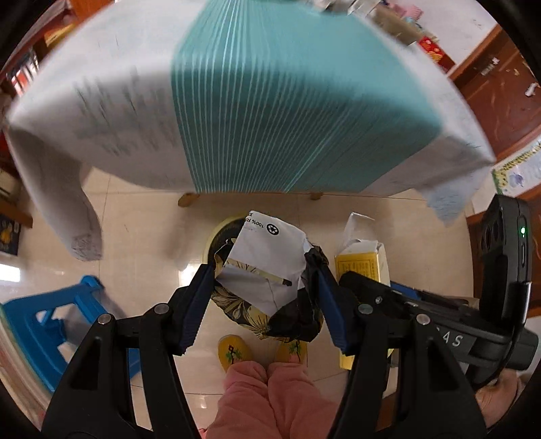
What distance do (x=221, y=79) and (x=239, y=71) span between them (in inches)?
0.47

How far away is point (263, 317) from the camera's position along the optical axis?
0.101 metres

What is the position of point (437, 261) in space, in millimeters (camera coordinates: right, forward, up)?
(1021, 901, -285)

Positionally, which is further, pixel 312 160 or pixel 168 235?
pixel 168 235

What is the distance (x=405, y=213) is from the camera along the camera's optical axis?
3.037 feet

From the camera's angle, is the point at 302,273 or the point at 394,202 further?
the point at 394,202

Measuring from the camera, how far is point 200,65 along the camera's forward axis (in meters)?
0.097

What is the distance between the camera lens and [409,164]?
211 millimetres

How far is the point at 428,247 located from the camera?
0.907 meters

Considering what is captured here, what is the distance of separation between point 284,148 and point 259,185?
3.19 inches

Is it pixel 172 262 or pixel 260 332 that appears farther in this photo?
pixel 172 262

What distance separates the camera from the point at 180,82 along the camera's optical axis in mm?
100

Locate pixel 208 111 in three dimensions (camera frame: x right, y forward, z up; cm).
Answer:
(-3.9, 12.7, 6.9)

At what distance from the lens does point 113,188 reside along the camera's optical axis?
695mm

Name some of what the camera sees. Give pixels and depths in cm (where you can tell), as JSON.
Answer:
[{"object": "box", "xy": [359, 266]}, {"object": "blue plastic stool", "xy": [51, 330]}, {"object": "crumpled wrapper", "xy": [266, 250], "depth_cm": 11.7}, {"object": "round trash bin", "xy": [219, 232]}, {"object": "teal striped runner", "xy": [287, 101], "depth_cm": 12.5}, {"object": "wooden cabinet", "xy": [500, 94]}]

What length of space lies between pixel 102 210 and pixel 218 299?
2.775 ft

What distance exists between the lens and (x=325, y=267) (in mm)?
115

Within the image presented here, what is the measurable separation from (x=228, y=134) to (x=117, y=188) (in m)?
0.800
